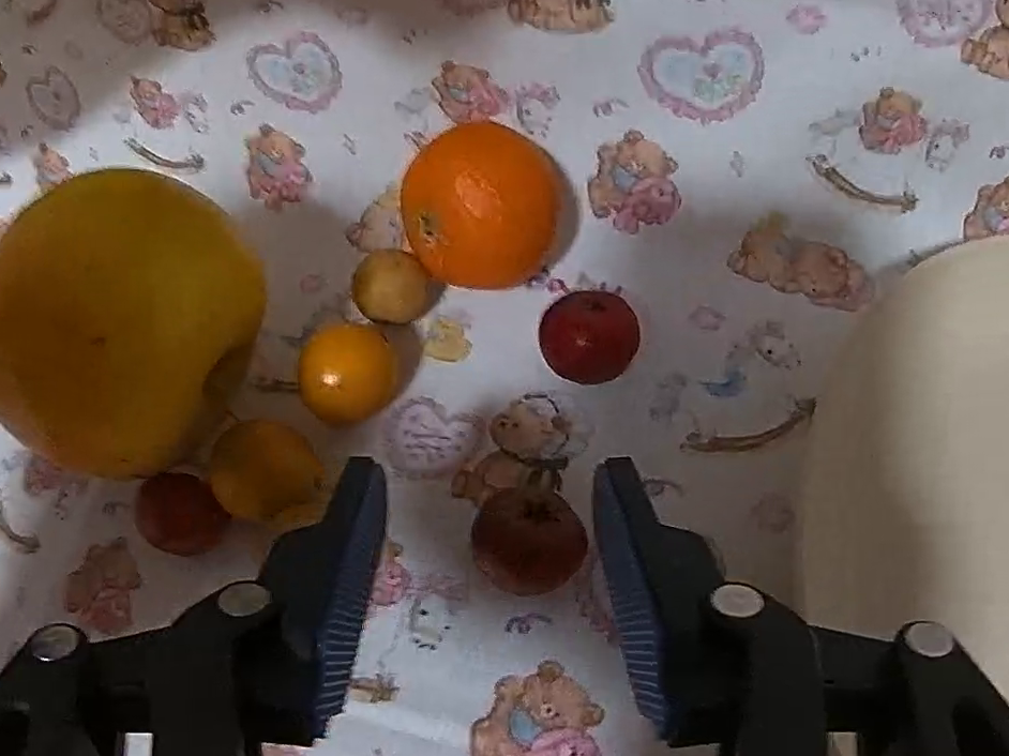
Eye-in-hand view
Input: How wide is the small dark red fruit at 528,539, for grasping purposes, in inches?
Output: The small dark red fruit at 528,539: about 1.0in.
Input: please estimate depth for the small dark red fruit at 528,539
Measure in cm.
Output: Its depth is about 13.8cm.
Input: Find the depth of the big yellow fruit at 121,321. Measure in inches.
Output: The depth is 5.2in.
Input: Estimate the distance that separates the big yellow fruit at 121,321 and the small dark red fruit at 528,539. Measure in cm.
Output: I'd say 10.4cm.
